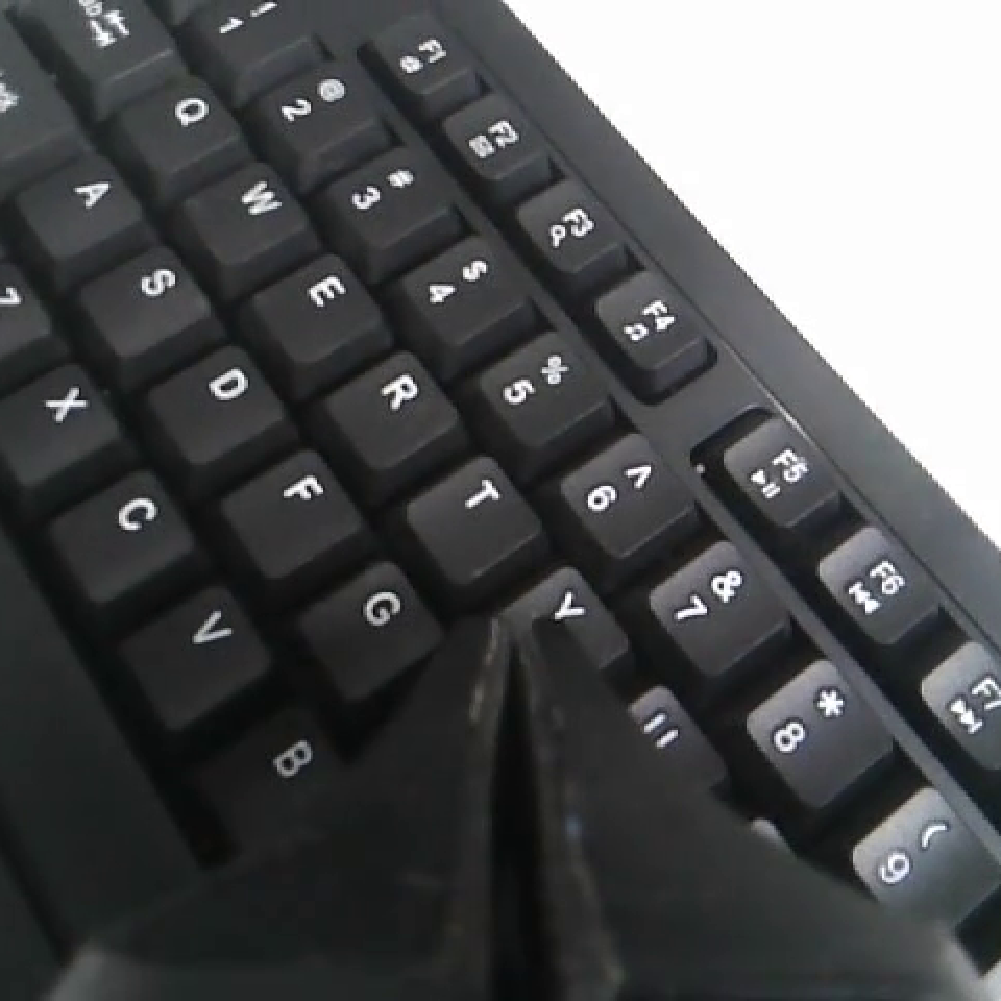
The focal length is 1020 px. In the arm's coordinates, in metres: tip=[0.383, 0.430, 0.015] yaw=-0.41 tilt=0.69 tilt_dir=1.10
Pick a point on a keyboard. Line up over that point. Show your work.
Keyboard: at (278, 338)
Spot straight below the gripper: (506, 750)
Error right in the picture ≈ -0.032 m
Error up in the picture ≈ 0.054 m
Picture right, in the arm's axes = (cos(yaw), sin(yaw)) = (cos(-0.41), sin(-0.41)) = (0.917, -0.399)
Picture up, in the arm's axes = (-sin(yaw), cos(yaw)) = (0.399, 0.917)
Move = error right × picture right + error up × picture up = -0.032 × (0.917, -0.399) + 0.054 × (0.399, 0.917) = (-0.008, 0.062) m
Target = tip + move = (0.383, 0.430) + (-0.008, 0.062) = (0.375, 0.492) m
Length of the move = √((-0.008)² + 0.062²) = 0.063 m
Lined up already (within 0.02 m)? 0.063 ≥ 0.02, so no
